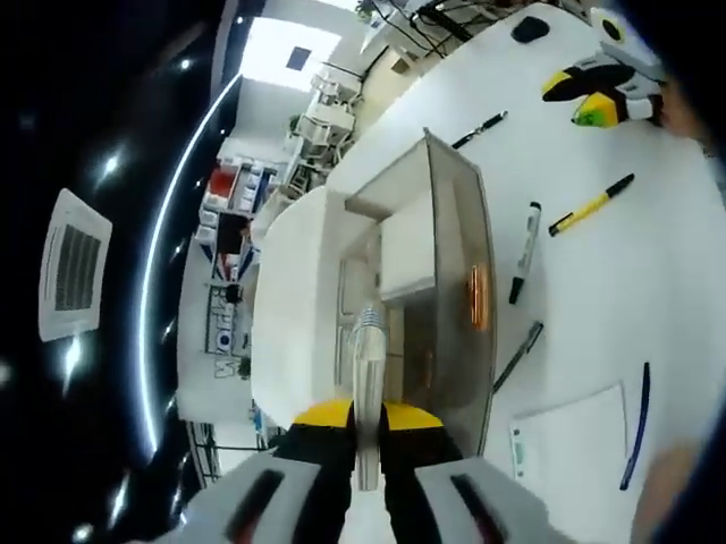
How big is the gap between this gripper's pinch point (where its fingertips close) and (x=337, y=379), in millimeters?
72

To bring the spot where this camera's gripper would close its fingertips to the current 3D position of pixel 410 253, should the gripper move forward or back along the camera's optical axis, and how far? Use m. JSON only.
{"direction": "forward", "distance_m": 0.075}

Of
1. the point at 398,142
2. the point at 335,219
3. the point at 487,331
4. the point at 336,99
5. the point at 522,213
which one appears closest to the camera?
the point at 487,331

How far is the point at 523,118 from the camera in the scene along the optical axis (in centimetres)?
23.7

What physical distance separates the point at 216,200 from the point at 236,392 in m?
4.07

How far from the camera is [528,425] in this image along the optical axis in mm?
202

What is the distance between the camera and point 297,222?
0.23 metres

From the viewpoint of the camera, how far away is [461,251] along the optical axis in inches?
4.83

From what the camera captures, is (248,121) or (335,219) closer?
(335,219)

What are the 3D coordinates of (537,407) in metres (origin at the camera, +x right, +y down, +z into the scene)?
(0.196, 0.139, 0.200)

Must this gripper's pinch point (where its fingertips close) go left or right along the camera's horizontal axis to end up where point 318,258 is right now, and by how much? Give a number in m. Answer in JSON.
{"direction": "left", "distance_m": 0.039}

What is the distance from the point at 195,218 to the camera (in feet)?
12.95

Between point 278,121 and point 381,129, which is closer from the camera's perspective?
point 381,129

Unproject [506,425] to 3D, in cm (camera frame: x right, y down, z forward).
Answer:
(17.5, 17.4, 22.8)

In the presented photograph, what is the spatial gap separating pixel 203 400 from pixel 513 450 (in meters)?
5.46

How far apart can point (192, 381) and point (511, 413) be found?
17.745 feet

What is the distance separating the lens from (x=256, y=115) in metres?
3.81

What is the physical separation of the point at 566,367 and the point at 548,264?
0.12 m

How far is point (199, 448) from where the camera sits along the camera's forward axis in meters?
3.38

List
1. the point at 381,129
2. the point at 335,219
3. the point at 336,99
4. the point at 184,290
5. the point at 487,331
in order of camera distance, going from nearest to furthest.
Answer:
the point at 487,331 → the point at 335,219 → the point at 381,129 → the point at 336,99 → the point at 184,290

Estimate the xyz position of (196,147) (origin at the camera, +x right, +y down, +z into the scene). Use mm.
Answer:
(-3214, -2628, 3062)

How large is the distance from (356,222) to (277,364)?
16.0 centimetres

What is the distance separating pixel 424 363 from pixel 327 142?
3.70 meters

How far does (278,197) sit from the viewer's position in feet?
5.87

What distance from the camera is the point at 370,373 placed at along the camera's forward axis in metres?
0.09

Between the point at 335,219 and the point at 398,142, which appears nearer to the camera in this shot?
the point at 335,219

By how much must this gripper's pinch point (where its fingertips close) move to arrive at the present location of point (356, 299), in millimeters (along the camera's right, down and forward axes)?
(-8, -39, 93)
